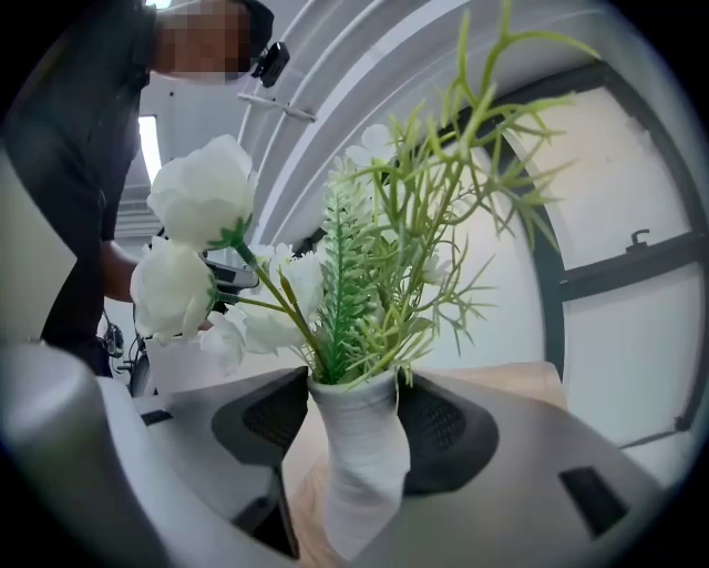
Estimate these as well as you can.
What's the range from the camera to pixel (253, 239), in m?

1.77 meters

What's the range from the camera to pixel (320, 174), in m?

0.97 meters

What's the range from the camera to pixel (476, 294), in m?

0.65 meters

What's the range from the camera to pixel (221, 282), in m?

0.22 meters

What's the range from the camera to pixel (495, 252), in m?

0.58 meters

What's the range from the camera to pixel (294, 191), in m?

1.21 meters

